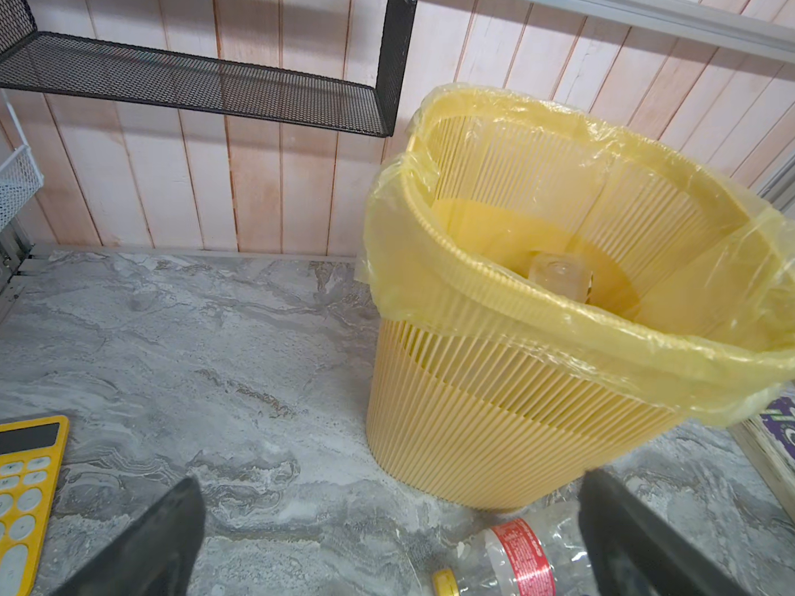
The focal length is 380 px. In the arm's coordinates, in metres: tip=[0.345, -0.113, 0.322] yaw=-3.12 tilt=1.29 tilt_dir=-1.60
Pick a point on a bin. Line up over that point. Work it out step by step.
Bin: at (507, 409)
Where the gripper would land: below the image
Error right in the image ≈ 0.095 m
Error up in the image ≈ 0.090 m
Image right, in the arm's axes = (cos(yaw), sin(yaw)) = (cos(-3.12), sin(-3.12)) = (-1.000, -0.022)
Image up, in the arm's axes = (-sin(yaw), cos(yaw)) = (0.022, -1.000)
Move = error right × image right + error up × image up = 0.095 × (-1.000, -0.022) + 0.090 × (0.022, -1.000) = (-0.093, -0.092) m
New position = tip + move = (0.345, -0.113) + (-0.093, -0.092) = (0.252, -0.205) m
Length of the move = √((-0.093)² + (-0.092)²) = 0.131 m
Lined up before moving (within 0.02 m)? 0.131 ≥ 0.02, so no
